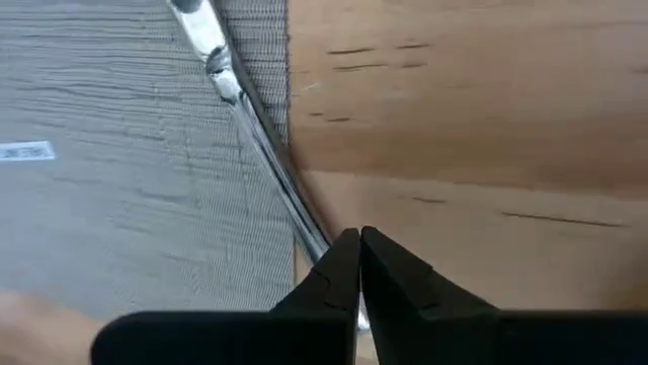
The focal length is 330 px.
how far is it the point at (574,26) to the point at (579,113)
Give it in millimetres.
Somewhere around 21 millimetres.
In this picture, how far from the camera is the point at (389,175), in millimetres?
The depth is 106 millimetres.
Measured from the camera, is the point at (30,217) farther than the point at (527,192)?
Yes.
Does the point at (492,118) fall at a range of less than 61 millimetres from the camera?
No.
Could you figure out which of the point at (574,26) and the point at (143,156) is farther away?
It's the point at (143,156).
how far is it the point at (492,118) to the point at (30,217)
Give it in millimetres.
approx 231 millimetres
How much distance separates the camera from the point at (579,113), in millimetres?
About 84 millimetres from the camera.
